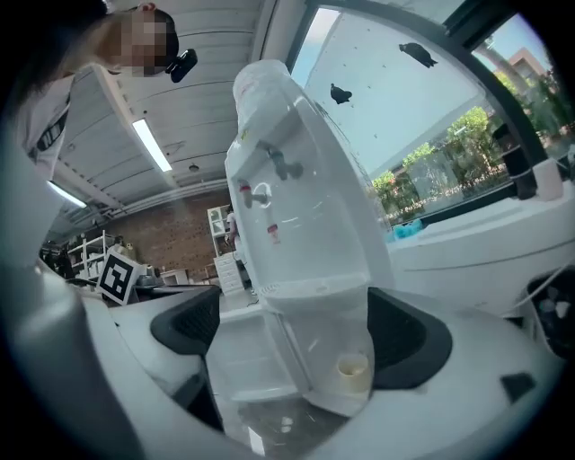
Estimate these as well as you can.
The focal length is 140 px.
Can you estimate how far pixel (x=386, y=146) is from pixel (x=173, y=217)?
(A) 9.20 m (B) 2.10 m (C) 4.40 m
C
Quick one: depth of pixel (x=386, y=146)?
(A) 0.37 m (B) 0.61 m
B
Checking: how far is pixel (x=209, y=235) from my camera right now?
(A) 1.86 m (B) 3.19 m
B
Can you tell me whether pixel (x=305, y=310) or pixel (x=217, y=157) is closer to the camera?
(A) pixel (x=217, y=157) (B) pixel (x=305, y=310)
B
